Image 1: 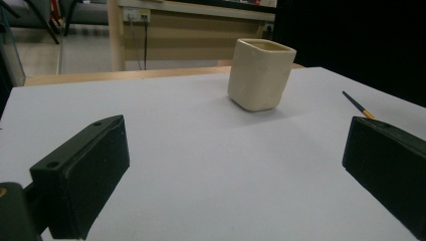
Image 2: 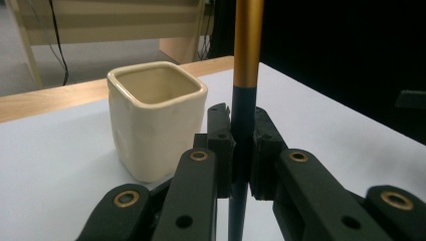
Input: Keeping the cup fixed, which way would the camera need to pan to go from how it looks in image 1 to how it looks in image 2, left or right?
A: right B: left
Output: A
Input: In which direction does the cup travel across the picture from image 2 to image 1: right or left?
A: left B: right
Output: B
